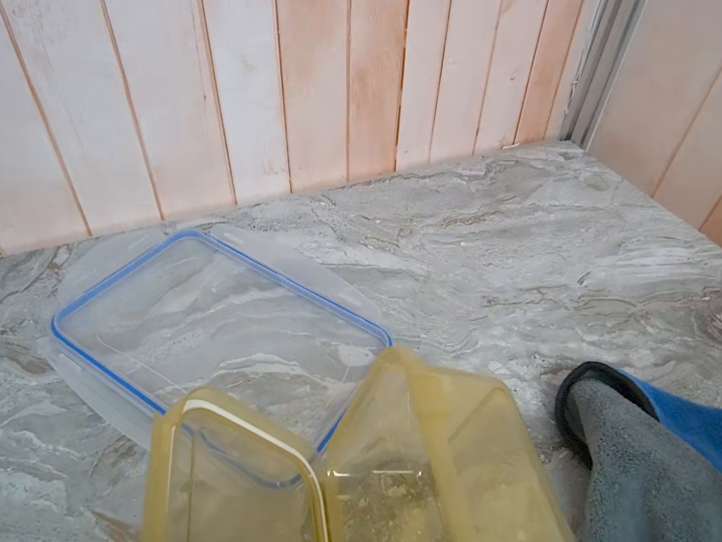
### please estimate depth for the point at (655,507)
around 233 mm

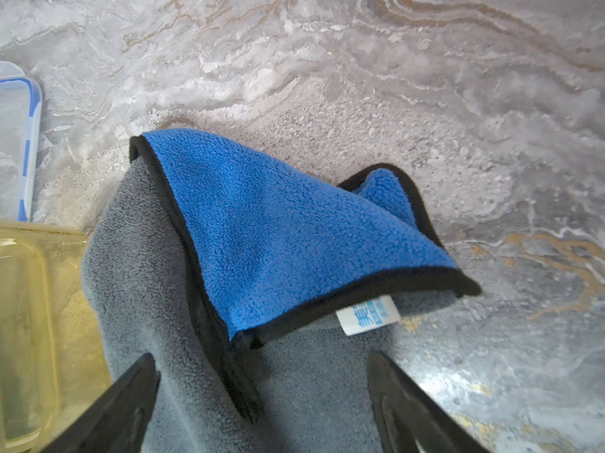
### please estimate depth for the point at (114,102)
around 198 mm

